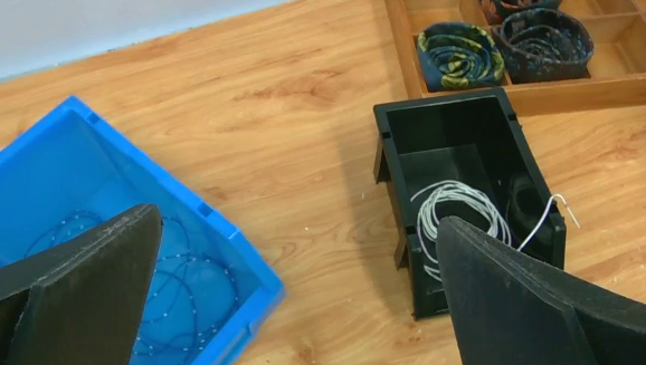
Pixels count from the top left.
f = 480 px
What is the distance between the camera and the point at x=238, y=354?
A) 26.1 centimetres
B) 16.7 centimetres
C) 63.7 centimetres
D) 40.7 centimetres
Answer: D
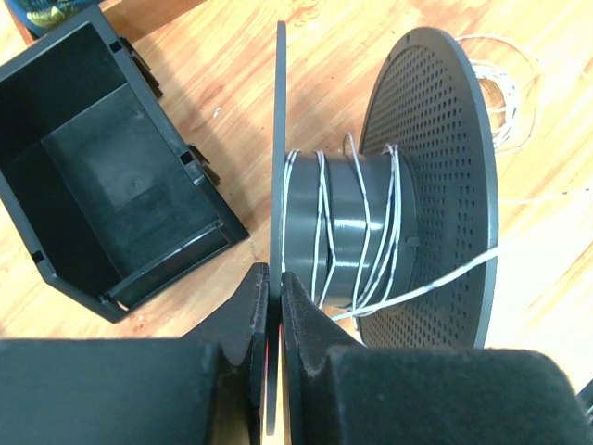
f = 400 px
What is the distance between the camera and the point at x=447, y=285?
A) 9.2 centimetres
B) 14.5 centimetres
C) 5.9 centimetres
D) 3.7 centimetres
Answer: B
